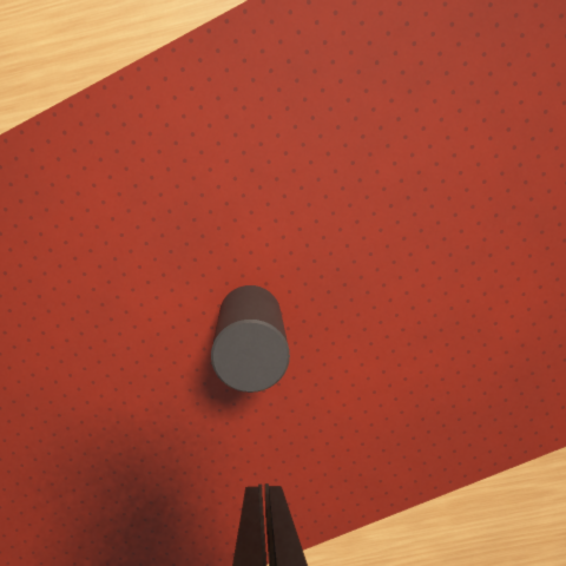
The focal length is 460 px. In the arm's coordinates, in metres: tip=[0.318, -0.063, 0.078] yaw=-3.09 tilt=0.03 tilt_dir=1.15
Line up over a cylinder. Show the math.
Cylinder: pixel (250, 341)
Where the gripper would land: (256, 346)
Offset right in the picture ≈ -0.003 m
Offset up in the picture ≈ 0.002 m
Picture right, in the arm's axes = (cos(yaw), sin(yaw)) = (cos(-3.09), sin(-3.09)) = (-0.999, -0.052)
Picture up, in the arm's axes = (-sin(yaw), cos(yaw)) = (0.052, -0.999)
Move = offset right · picture right + offset up · picture up = -0.003 · (-0.999, -0.052) + 0.002 · (0.052, -0.999) = (0.003, -0.002) m
Goal = tip + move = (0.318, -0.063) + (0.003, -0.002) = (0.321, -0.065) m
Length of the move = √(0.003² + (-0.002)²) = 0.004 m
Lined up to begin with (within 0.02 m)? 0.004 < 0.02, so yes
